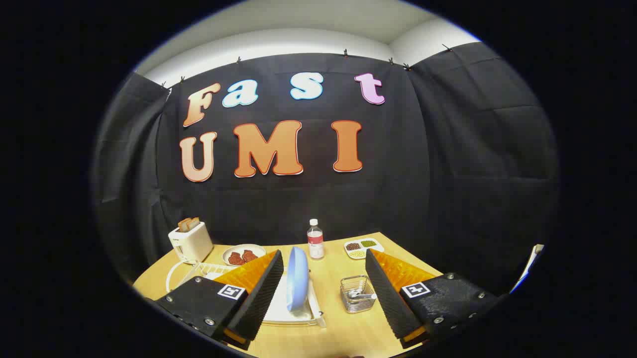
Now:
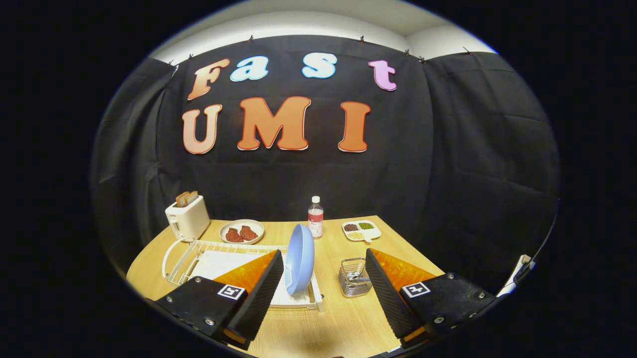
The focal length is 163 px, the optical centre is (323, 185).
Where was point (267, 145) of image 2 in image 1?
[264, 171]
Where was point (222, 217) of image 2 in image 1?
[224, 242]
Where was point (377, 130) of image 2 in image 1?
[370, 146]
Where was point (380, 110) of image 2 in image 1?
[371, 125]
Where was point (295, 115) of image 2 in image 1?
[288, 139]
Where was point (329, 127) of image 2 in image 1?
[322, 149]
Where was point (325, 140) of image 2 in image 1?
[320, 162]
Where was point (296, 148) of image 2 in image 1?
[292, 173]
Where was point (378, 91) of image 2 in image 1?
[367, 106]
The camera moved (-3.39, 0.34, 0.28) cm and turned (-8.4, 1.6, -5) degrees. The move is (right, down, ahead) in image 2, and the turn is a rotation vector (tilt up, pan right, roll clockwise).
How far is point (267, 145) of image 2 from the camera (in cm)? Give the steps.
Same point in image 1: (264, 171)
Lens distortion: too large to triangulate
Estimated depth: about 70.4 cm
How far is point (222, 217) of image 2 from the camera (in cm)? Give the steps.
Same point in image 1: (224, 242)
Lens distortion: too large to triangulate
Estimated depth: about 76.5 cm
